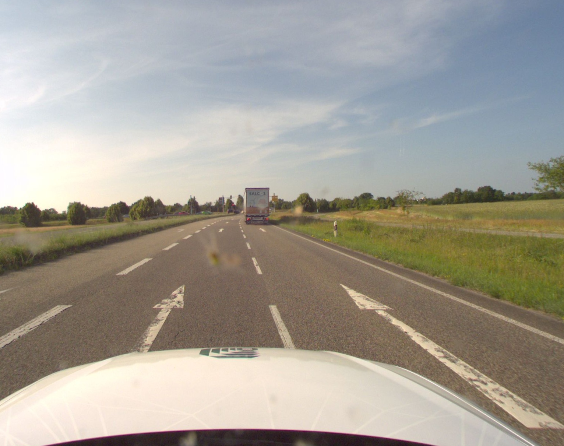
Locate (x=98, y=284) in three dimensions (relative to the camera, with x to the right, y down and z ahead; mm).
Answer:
(-3902, 1292, 7051)

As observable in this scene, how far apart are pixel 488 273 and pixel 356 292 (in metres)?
3.11

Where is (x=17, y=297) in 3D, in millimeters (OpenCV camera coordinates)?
(-4834, 1360, 5852)

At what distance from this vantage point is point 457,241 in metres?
16.9

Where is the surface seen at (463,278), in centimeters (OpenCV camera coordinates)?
(350, 109, 787)

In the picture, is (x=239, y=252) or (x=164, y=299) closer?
(x=164, y=299)

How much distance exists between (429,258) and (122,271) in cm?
894

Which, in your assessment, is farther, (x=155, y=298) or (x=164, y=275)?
(x=164, y=275)

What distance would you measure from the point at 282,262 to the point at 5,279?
282 inches

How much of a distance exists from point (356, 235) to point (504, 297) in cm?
1427

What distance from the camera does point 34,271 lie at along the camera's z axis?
28.0 feet

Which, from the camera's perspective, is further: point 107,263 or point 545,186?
point 545,186

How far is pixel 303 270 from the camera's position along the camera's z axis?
913 centimetres

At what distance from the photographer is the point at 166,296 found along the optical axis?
20.4 ft

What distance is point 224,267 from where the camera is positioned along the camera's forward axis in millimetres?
9573

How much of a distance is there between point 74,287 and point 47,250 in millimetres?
5908

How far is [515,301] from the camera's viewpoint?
6427 millimetres

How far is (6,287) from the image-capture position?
21.9 ft

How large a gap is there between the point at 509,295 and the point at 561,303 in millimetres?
787

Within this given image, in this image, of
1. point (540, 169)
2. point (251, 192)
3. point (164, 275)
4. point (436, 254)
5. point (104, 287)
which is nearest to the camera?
point (104, 287)

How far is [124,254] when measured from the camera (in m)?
12.4

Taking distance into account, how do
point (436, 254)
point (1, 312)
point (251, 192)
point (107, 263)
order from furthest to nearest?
point (251, 192) > point (436, 254) > point (107, 263) > point (1, 312)

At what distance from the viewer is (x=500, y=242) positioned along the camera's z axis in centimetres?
1574
